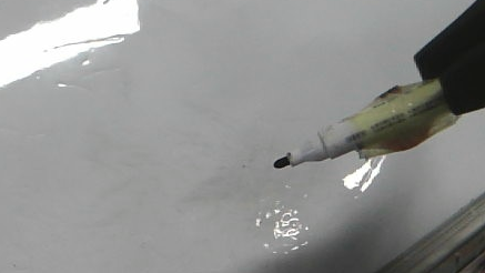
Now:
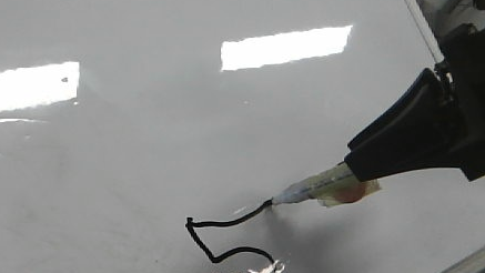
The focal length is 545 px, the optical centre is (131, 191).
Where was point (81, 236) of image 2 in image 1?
[160, 154]
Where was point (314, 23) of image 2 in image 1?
out of view
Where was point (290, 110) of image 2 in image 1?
out of view
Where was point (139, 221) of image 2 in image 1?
[218, 128]
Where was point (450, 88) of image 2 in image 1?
moved
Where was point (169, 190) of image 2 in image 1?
[245, 90]
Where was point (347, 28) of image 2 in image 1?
out of view
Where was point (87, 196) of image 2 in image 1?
[159, 113]
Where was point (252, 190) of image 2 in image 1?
[338, 73]
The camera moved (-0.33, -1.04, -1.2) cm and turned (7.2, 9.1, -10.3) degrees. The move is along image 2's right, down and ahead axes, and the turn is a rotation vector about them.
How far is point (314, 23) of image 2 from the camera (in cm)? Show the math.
In image 1: out of view, so can't triangulate
Depth by eye ≈ 52.7 cm
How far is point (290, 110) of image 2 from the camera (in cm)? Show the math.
In image 1: out of view, so can't triangulate
Depth by eye ≈ 47.4 cm
